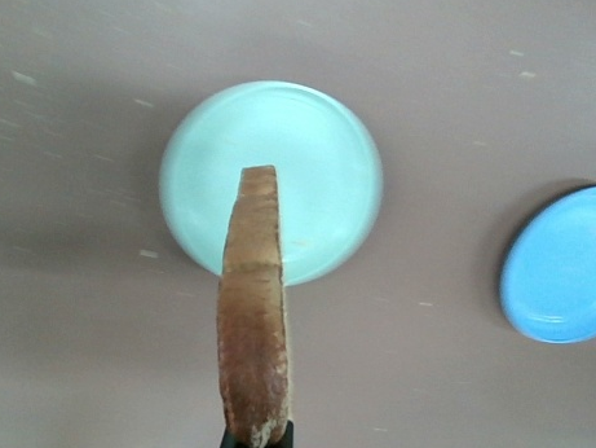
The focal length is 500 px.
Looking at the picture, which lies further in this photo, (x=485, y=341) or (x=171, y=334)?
(x=485, y=341)

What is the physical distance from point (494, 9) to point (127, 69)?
1.096 feet

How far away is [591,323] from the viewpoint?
0.603 meters

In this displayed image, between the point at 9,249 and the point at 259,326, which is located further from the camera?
the point at 9,249

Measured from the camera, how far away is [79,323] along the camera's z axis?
0.518 metres

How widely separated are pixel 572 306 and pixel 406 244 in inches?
8.90

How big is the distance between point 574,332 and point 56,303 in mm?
596

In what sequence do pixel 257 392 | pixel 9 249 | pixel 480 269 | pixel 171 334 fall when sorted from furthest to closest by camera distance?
pixel 480 269
pixel 171 334
pixel 9 249
pixel 257 392

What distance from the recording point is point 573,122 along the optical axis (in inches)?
20.72

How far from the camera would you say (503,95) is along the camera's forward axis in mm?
503

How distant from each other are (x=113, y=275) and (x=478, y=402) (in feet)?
1.601

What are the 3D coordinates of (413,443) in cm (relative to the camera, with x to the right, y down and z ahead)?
(15.5, 29.6, 65.9)

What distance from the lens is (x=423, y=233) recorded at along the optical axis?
54.5 cm

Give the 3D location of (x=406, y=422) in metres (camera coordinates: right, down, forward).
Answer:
(0.143, 0.261, 0.643)

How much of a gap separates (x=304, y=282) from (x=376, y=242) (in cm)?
8.9

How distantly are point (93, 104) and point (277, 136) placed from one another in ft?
0.540

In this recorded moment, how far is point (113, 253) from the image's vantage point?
495mm

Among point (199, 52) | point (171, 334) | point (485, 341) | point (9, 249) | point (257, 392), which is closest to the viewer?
point (257, 392)

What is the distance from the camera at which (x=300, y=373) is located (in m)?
0.585

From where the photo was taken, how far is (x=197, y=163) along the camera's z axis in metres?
0.463

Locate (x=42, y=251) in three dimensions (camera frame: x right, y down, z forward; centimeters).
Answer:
(-25.0, 2.7, 48.3)

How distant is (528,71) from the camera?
0.498m

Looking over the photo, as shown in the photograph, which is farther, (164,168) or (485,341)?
(485,341)
